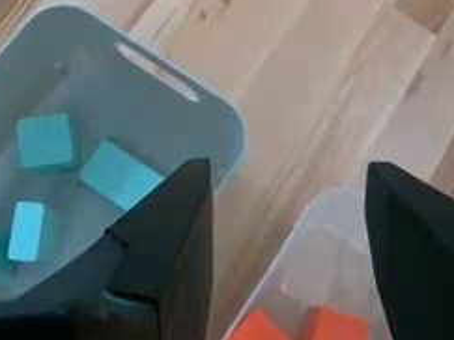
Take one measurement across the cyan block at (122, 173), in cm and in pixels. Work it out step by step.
Physical size ≈ 2.8 cm
Opposite edges: (107, 196), (133, 157)
Size in pixels = √((133 − 107)² + (196 − 157)²) = 47 px
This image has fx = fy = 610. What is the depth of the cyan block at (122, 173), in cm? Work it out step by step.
Depth = focal length × physical size / size in pixels = 610 × 2.8 / 47 = 36.3 cm
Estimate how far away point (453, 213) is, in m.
0.084
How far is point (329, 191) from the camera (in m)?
0.395
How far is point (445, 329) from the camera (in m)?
0.074
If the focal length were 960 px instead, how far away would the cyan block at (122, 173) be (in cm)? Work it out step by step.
Depth = focal length × physical size / size in pixels = 960 × 2.8 / 47 = 57.2 cm
